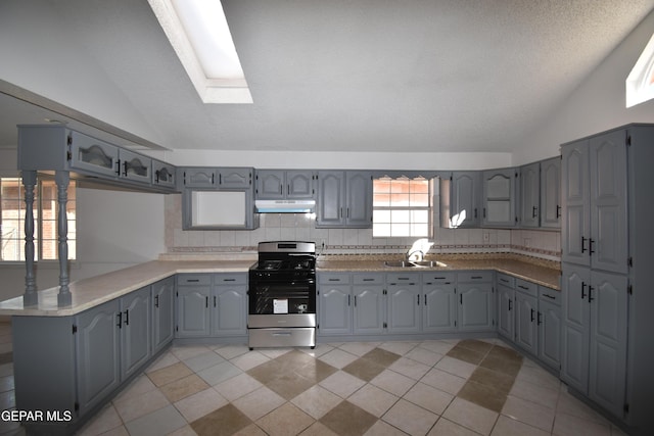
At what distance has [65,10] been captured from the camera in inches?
89.6

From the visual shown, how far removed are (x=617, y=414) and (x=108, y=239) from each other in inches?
217

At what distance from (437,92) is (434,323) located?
2.71 m

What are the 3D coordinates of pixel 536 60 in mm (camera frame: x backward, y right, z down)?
(-2723, 2059, -1543)

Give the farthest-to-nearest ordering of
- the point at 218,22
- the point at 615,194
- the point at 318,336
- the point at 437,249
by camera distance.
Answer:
the point at 437,249, the point at 318,336, the point at 218,22, the point at 615,194

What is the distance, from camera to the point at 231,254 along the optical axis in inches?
154

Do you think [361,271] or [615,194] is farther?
[361,271]

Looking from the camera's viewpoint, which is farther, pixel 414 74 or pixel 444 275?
pixel 444 275

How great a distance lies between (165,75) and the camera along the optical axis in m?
2.80

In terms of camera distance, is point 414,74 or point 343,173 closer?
point 414,74

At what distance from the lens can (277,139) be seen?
3734 mm

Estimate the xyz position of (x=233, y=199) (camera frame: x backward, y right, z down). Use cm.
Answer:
(-394, -133, -26)

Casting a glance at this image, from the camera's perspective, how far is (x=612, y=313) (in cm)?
203

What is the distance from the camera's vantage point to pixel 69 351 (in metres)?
1.89

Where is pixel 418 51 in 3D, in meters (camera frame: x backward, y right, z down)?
(-2.58, 0.85, -1.55)

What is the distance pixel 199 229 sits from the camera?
3.62 metres

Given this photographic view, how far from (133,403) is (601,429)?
140 inches

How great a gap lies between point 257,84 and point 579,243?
10.8ft

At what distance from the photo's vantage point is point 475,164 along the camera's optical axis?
4145 mm

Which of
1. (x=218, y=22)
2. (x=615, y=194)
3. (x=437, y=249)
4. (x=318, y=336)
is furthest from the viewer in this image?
(x=437, y=249)

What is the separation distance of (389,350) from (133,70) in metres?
4.00

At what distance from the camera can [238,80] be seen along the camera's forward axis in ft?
10.3

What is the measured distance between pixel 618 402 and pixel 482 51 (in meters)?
3.00
